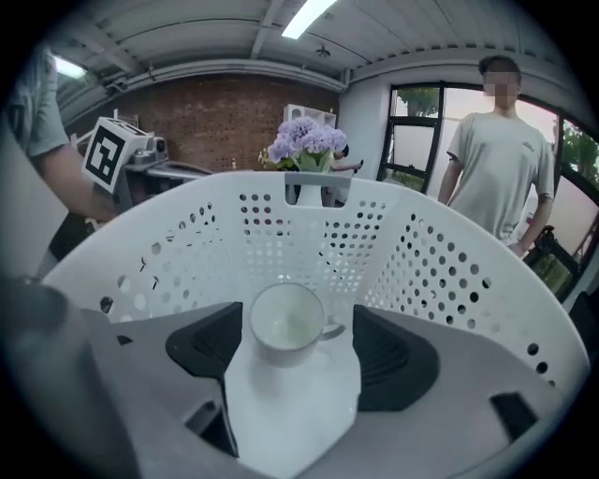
[request] I want the one farther from the camera, the basket wall at x=374, y=234 or the spot at pixel x=306, y=150.
[reply] The spot at pixel x=306, y=150
[request] I need to know which of the spot at pixel x=241, y=129 and the spot at pixel x=226, y=207 is farther from the camera.
[reply] The spot at pixel x=241, y=129
[request] Work out how far the spot at pixel x=253, y=166 is from the camera's viewpoint.
[reply] 2475 millimetres
